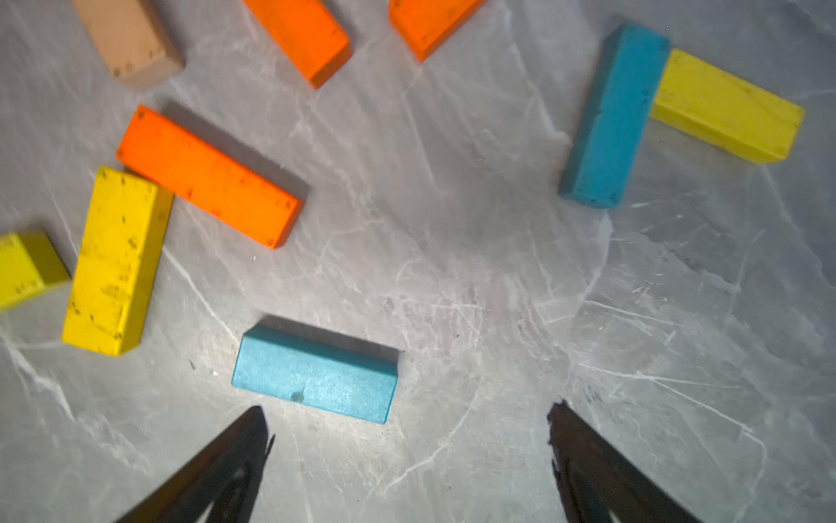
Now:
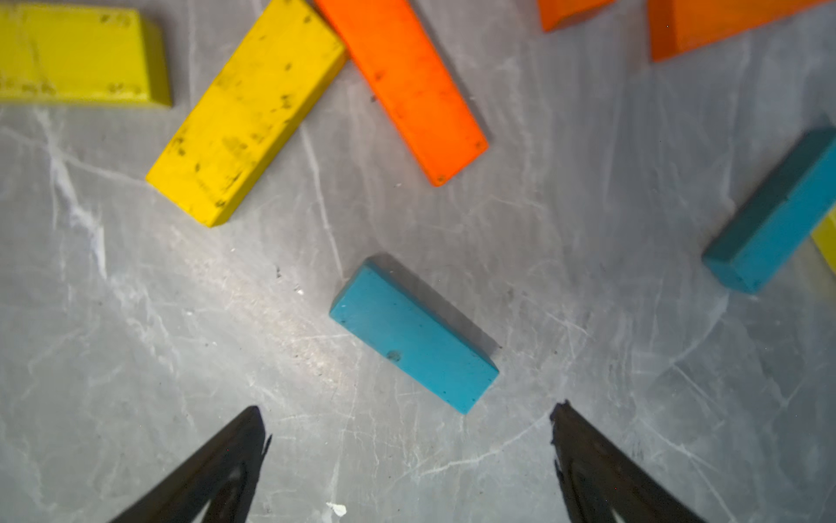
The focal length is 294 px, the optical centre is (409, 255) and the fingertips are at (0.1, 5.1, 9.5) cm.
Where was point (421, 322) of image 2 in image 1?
[308, 361]
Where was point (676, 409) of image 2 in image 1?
[611, 340]
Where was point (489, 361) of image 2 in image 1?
[389, 369]
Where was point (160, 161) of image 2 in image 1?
[67, 324]
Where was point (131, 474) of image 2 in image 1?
out of view
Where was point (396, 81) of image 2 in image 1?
[203, 190]
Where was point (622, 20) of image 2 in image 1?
[377, 45]
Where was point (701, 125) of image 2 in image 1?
[494, 86]
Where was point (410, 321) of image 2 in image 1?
[298, 364]
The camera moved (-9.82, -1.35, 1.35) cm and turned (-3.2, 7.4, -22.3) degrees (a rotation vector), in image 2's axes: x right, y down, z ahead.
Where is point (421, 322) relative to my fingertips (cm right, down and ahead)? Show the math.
In image 1: (308, 361)
Lens distortion: small
Corrected for the turn = (308, 361) rotated by (3.2, -7.4, 22.3) degrees = (234, 294)
Disparity in x = 234 - 421 = -187 px
Pixels from centre = 234 - 409 = -175 px
Depth = (focal length * move right - pixels from centre * move ahead) / disparity = (294 * (-9.82) - (-175) * 1.35) / (-187) = (-2887.08 - (-236.25)) / (-187) = -2650.83 / (-187) = 14.2 cm
Right of the camera: about 0.6 cm
Down from the camera: about 3.0 cm
Offset = (right, down, depth) - fingertips = (0.6, 3.0, 14.2) - (0.1, 5.1, 9.5) = (0.5, -2.1, 4.7) cm
Between the fingers? no
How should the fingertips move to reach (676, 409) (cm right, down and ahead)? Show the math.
In image 1: (611, 340)
Lens distortion: small
Corrected for the turn = (611, 340) rotated by (3.2, -7.4, 22.3) degrees = (518, 375)
Disparity in x = 518 - 676 = -158 px
Pixels from centre = 518 - 409 = 109 px
Depth = (focal length * move right - pixels from centre * move ahead) / disparity = (294 * (-9.82) - 109 * 1.35) / (-158) = (-2887.08 - 147.15) / (-158) = -3034.23 / (-158) = 19.2 cm
Right of the camera: about 17.5 cm
Down from the camera: about 9.4 cm
Offset = (right, down, depth) - fingertips = (17.5, 9.4, 19.2) - (0.1, 5.1, 9.5) = (17.4, 4.3, 9.7) cm
Between the fingers? no
